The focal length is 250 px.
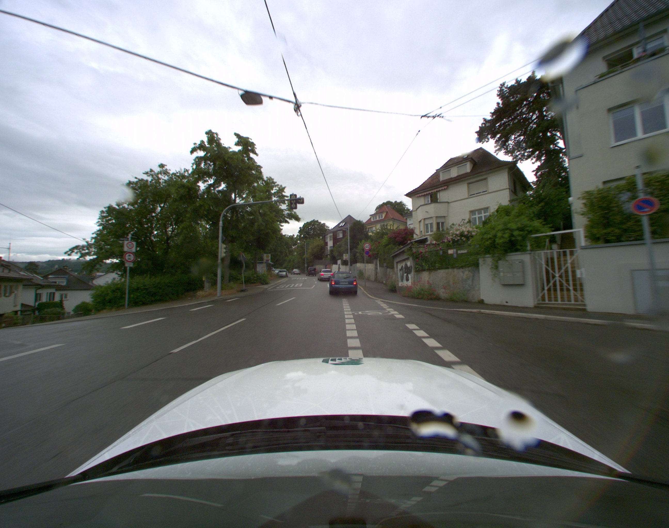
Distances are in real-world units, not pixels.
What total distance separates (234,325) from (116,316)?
7.35 metres

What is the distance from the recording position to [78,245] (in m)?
15.9

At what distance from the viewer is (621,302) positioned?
285 inches

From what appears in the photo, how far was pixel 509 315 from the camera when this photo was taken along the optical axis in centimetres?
751

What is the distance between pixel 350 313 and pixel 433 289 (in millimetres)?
5205

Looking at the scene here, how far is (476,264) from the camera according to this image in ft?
34.2

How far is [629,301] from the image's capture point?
23.3 feet

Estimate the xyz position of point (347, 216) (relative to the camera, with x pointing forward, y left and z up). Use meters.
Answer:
(67.10, -2.16, 12.18)

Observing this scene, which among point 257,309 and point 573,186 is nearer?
point 257,309

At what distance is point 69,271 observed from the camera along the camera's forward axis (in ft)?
171

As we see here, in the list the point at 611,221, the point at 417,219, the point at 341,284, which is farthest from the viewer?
the point at 417,219

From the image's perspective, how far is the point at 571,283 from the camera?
27.8 ft

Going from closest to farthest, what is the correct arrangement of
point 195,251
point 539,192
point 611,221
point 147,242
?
point 611,221
point 539,192
point 147,242
point 195,251

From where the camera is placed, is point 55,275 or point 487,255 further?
point 55,275

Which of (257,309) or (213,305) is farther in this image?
(213,305)

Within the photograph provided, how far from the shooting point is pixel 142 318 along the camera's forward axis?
915 cm

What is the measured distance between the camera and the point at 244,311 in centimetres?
920

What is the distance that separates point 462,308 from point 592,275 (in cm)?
384

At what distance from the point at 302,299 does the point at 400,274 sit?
319 inches

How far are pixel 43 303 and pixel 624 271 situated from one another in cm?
5398

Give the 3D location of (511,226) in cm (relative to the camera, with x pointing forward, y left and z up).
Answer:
(905, -625, 129)

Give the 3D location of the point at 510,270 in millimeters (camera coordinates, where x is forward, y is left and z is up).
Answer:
(9215, -6291, -288)

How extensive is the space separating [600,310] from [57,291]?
69260mm
